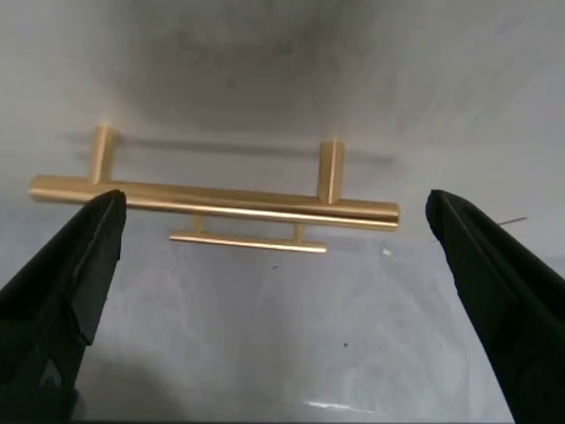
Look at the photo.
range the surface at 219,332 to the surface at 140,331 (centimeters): 12.3
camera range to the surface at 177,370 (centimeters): 59.5
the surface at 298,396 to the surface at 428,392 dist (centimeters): 18.6
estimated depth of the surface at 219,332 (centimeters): 59.8
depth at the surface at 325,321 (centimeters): 60.0
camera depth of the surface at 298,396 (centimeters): 59.3
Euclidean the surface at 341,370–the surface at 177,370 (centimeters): 24.6
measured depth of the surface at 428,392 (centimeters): 59.2
